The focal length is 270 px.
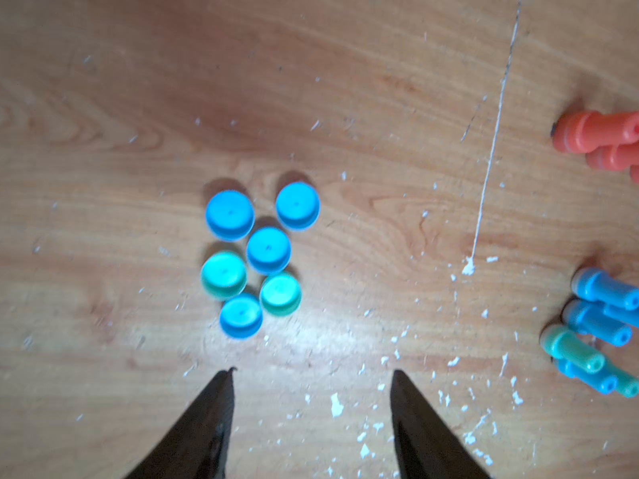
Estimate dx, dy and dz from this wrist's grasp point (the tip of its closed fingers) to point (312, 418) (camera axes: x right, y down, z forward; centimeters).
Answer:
(-0.2, 7.7, 10.8)

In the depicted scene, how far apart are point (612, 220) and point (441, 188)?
17.2cm

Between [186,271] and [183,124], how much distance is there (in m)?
0.08

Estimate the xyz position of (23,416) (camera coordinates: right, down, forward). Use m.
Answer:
(-0.172, 0.096, 0.152)

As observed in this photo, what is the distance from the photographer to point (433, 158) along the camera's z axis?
0.18 metres

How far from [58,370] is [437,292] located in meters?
0.25

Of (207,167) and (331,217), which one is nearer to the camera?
(207,167)

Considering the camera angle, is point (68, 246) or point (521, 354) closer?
point (68, 246)

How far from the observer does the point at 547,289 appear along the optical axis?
0.771ft

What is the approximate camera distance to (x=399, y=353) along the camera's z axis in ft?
0.69

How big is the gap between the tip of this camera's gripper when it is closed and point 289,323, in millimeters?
86

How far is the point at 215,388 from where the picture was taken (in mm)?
84

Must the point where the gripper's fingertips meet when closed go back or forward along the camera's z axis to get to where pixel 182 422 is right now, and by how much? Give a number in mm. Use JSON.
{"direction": "back", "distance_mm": 25}

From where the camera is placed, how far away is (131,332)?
0.16 m

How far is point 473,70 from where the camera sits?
172mm

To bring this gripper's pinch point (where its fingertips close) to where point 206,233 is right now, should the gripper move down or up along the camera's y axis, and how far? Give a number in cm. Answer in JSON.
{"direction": "up", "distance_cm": 5.1}

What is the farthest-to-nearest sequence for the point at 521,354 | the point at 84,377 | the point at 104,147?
the point at 521,354 → the point at 84,377 → the point at 104,147

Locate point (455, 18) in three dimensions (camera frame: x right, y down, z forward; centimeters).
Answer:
(8.1, -12.5, 16.1)

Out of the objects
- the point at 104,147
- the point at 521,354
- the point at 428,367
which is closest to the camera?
the point at 104,147

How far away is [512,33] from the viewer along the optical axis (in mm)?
173

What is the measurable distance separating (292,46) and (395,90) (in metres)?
0.07

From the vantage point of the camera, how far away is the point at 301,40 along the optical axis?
143mm

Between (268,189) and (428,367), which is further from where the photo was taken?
(428,367)

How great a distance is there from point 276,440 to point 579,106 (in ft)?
1.04

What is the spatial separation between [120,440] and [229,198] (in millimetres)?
164

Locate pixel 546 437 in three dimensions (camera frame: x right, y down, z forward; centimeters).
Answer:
(22.6, 18.6, 28.3)

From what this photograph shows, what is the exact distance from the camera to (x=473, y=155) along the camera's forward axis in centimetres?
18.7
